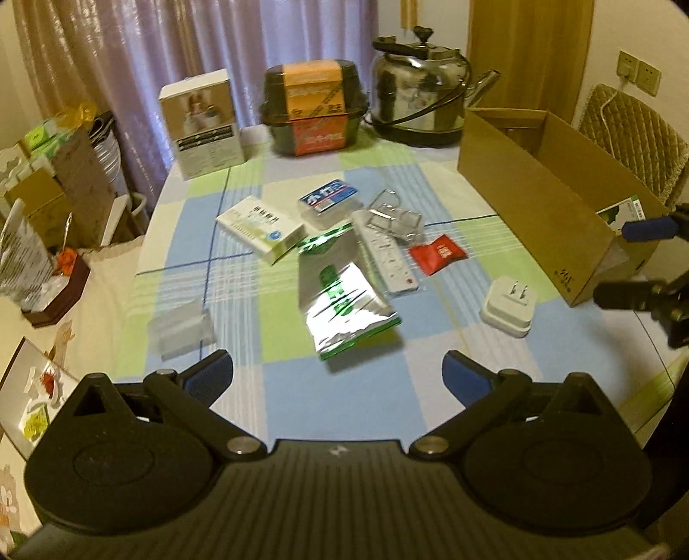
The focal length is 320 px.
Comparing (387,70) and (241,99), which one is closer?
(387,70)

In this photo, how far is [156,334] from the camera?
1.131ft

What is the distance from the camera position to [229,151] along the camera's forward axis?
1.866 ft

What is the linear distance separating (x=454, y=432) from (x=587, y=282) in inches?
14.25

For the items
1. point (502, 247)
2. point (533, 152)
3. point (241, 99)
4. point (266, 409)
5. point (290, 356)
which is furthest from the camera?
point (241, 99)

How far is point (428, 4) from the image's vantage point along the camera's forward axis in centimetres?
72.9

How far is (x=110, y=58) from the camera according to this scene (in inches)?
38.25

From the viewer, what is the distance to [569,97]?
2.513ft

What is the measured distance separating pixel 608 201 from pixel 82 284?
4.339 ft

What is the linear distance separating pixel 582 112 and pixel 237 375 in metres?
1.240

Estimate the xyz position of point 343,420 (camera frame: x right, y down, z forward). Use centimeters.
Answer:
(0.4, 13.6, 28.0)

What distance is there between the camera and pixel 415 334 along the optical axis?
33.8 centimetres

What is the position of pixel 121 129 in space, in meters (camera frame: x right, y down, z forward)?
(-1.109, -0.746, 1.243)

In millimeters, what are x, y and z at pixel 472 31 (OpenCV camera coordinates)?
(346, -631, 603)

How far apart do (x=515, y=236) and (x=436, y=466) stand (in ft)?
1.526

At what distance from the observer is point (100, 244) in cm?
96.8

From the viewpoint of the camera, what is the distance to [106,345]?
0.637m

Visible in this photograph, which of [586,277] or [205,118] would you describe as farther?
[205,118]

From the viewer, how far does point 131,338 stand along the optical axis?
0.344m

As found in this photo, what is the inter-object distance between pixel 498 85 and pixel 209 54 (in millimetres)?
1231

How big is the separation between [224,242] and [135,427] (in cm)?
42.1

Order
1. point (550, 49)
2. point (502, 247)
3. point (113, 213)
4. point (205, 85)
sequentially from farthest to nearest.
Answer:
point (113, 213) > point (550, 49) > point (205, 85) > point (502, 247)

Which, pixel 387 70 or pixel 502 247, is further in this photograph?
pixel 387 70
